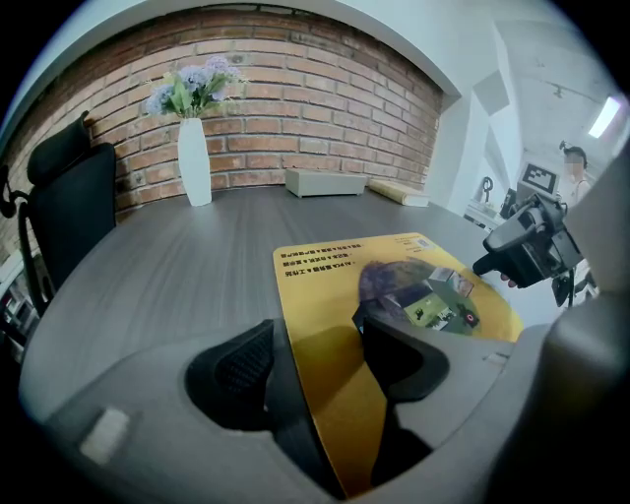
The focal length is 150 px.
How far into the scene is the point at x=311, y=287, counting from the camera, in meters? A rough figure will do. 0.14 meters
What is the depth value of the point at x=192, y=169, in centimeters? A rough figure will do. 26 centimeters
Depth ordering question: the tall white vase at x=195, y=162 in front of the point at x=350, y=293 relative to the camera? no
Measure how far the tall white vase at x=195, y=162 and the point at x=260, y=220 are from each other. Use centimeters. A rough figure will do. 23 centimeters
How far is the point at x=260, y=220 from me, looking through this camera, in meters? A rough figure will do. 0.26 meters
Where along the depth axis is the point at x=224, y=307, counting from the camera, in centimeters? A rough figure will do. 11 centimeters
